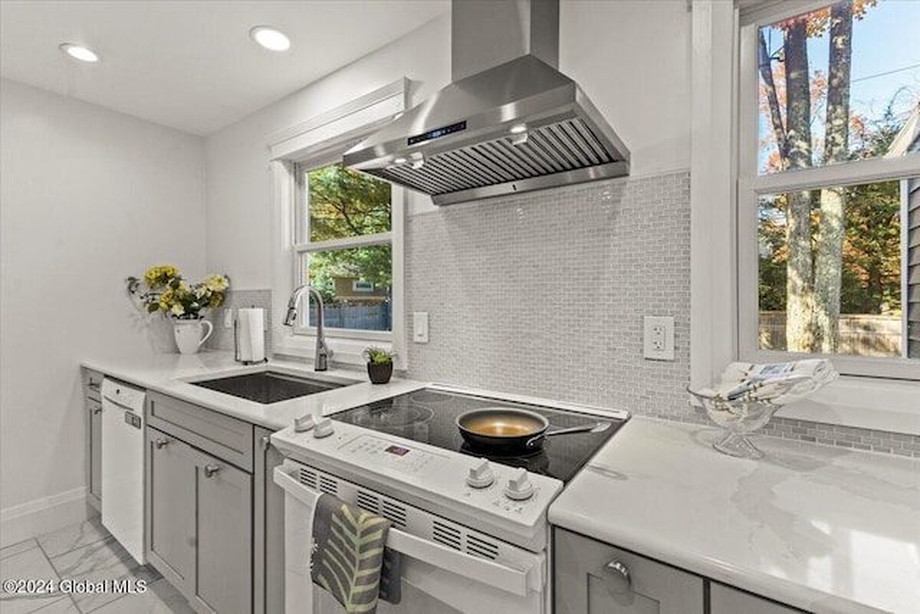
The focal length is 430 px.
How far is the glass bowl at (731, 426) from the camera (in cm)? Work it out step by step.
Edge pixels: (686, 390), (779, 408)
True span ≈ 21.9 cm
Apparent span = √((779 - 686)² + (408 - 390)²) = 95 px
Depth = focal length × true span / apparent span = 430 × 21.9 / 95 = 99.1 cm
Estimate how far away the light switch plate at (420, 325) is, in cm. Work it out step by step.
Edge pixels: (420, 311), (420, 343)
True span ≈ 13.7 cm
Apparent span = 343 - 311 = 32 px
Depth = focal length × true span / apparent span = 430 × 13.7 / 32 = 184.1 cm
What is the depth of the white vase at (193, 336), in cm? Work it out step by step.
Edge pixels: (172, 330), (213, 330)
True span ≈ 25.5 cm
Apparent span = 213 - 172 = 41 px
Depth = focal length × true span / apparent span = 430 × 25.5 / 41 = 267.4 cm
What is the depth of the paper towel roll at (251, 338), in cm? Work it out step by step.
Edge pixels: (250, 307), (251, 363)
True span ≈ 29.6 cm
Apparent span = √((251 - 250)² + (363 - 307)²) = 56 px
Depth = focal length × true span / apparent span = 430 × 29.6 / 56 = 227.3 cm
